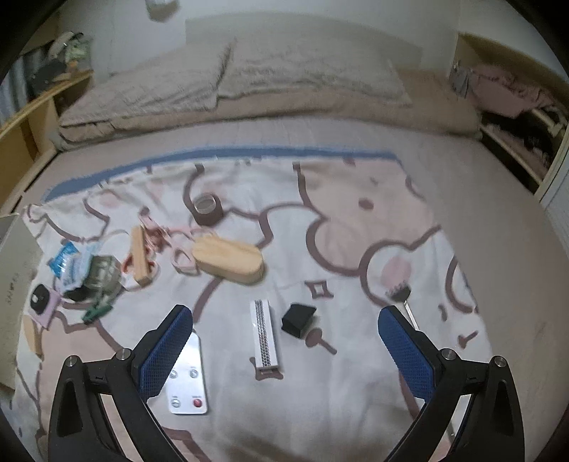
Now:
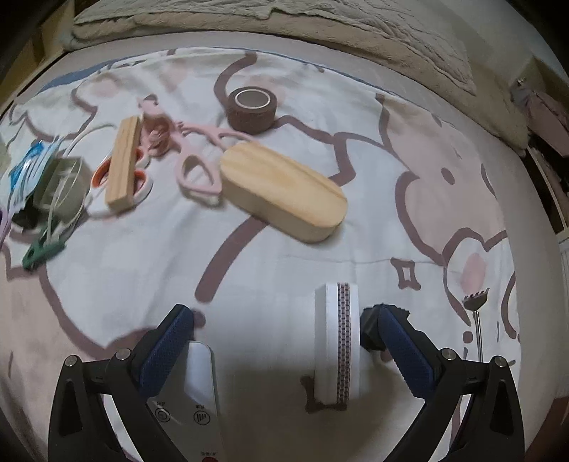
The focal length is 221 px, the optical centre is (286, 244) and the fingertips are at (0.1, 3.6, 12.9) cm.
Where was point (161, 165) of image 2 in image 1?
[162, 256]
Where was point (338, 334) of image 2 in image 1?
[258, 327]
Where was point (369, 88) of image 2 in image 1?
[287, 162]
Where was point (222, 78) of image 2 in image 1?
[186, 188]
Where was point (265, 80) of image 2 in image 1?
[213, 184]
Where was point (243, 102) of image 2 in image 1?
[200, 209]
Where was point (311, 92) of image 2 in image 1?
[244, 183]
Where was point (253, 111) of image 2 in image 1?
[206, 213]
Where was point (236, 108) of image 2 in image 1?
[197, 214]
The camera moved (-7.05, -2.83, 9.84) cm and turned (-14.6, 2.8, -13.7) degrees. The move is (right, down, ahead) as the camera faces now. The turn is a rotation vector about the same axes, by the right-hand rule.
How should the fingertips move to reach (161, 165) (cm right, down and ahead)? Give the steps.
Match in image 1: (162, 256)
Lens distortion: too large to triangulate
Depth by eye ≈ 13.7 cm
Right of the camera ≈ -9.2 cm
Down from the camera ≈ -5.9 cm
Offset = (right, down, depth) − fingertips = (-9.2, -5.9, 13.7) − (0.1, 3.6, 12.9) = (-9.3, -9.5, 0.8) cm
Between the fingers? no
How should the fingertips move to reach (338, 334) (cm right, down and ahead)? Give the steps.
Match in image 1: (258, 327)
Lens distortion: too large to triangulate
Depth by eye ≈ 10.0 cm
Right of the camera ≈ 2.6 cm
Down from the camera ≈ 4.4 cm
Offset = (right, down, depth) − fingertips = (2.6, 4.4, 10.0) − (0.1, 3.6, 12.9) = (2.5, 0.8, -2.9) cm
Between the fingers? maybe
